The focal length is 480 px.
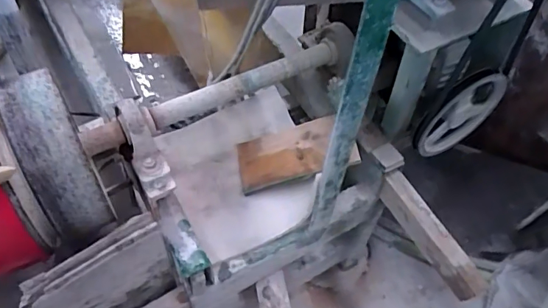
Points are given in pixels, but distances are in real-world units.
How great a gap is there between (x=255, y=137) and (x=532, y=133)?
34.66 inches

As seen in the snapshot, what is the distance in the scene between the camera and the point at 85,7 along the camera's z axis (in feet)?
6.04

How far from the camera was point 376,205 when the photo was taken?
1.03 m

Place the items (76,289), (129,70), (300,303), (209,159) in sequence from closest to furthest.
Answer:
(76,289)
(209,159)
(300,303)
(129,70)

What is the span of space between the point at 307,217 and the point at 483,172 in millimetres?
836

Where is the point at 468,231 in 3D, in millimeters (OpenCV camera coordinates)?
(572, 226, 1397)

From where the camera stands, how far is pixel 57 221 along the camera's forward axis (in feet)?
2.17

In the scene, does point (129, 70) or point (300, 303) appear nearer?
point (300, 303)

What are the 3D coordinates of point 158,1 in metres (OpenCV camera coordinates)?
(-0.249, -0.328, 1.028)

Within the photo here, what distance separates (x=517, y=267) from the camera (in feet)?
4.26

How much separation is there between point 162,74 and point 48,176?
1063 millimetres

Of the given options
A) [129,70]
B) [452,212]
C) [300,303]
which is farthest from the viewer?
[129,70]

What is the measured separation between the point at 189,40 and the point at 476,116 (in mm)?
665

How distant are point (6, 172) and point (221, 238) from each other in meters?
0.42

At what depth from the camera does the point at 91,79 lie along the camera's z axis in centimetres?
101.6

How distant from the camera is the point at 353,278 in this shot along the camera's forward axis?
1304 mm

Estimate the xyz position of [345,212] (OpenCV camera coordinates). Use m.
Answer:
(0.147, 0.121, 0.982)

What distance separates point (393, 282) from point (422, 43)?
2.430 ft

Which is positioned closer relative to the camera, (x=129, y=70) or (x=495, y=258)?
(x=495, y=258)

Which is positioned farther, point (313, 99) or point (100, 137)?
point (313, 99)

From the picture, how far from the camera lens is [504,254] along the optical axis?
1.35 metres

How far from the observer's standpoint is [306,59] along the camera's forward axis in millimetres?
888

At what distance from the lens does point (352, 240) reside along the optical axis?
1.16 m
